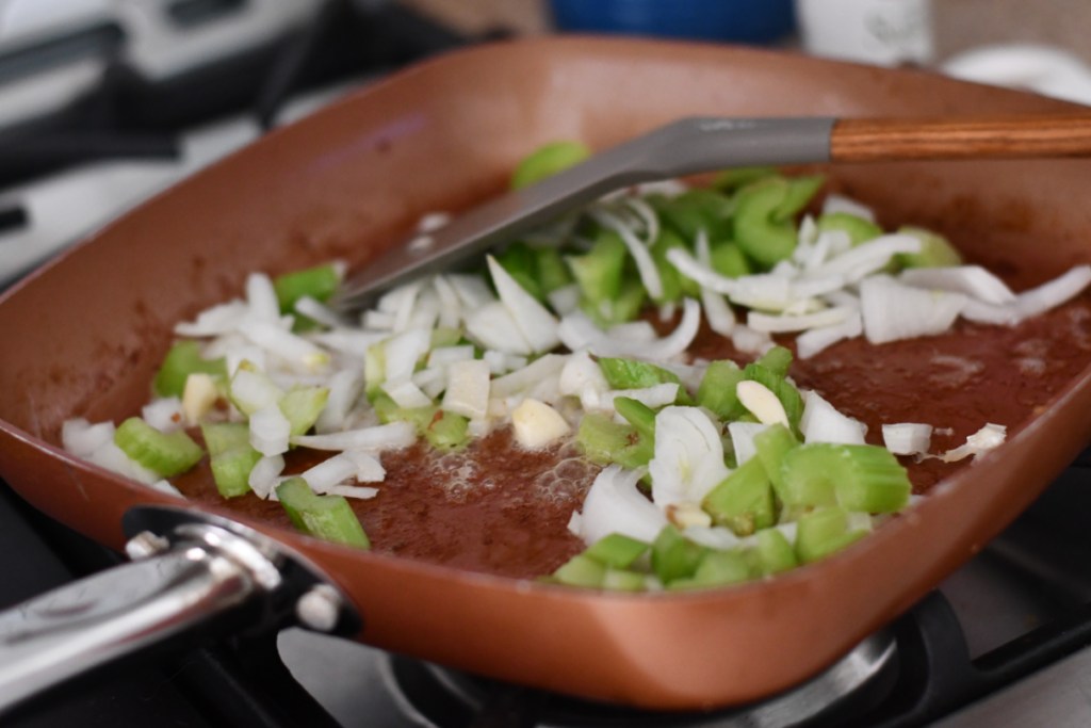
What distance is there between the pale onion sliver seen at (x=525, y=310) and the chopped onion seen at (x=961, y=282)? -> About 119 millimetres.
What distance is there between the spot at pixel (x=300, y=401) and the green celery chunk seen at (x=846, y=479)? -> About 148 millimetres.
What distance is there between the spot at pixel (x=1058, y=514) and the spot at pixel (x=235, y=278)? -> About 244 millimetres.
